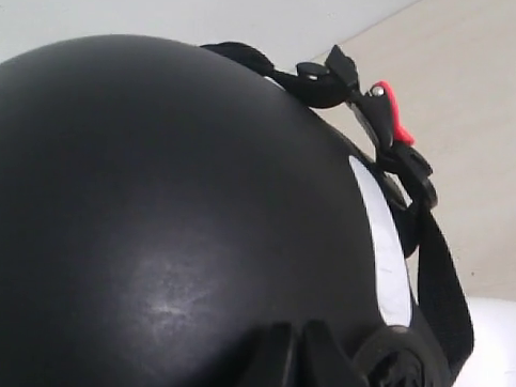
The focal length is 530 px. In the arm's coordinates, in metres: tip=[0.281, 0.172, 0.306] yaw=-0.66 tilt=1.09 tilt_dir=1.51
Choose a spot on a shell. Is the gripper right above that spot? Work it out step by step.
Shell: pixel (151, 220)
Spot straight below the gripper: (296, 359)
Error right in the image ≈ -0.004 m
Error up in the image ≈ 0.023 m
Image right, in the arm's axes = (cos(yaw), sin(yaw)) = (cos(-0.66), sin(-0.66)) = (0.790, -0.613)
Image up, in the arm's axes = (-sin(yaw), cos(yaw)) = (0.613, 0.790)
Move = error right * image right + error up * image up = -0.004 * (0.790, -0.613) + 0.023 * (0.613, 0.790) = (0.011, 0.021) m
New position = tip + move = (0.281, 0.172) + (0.011, 0.021) = (0.292, 0.193) m
Length of the move = sqrt(0.011^2 + 0.021^2) = 0.024 m
Lined up (within 0.02 m)? 0.024 >= 0.02, so no
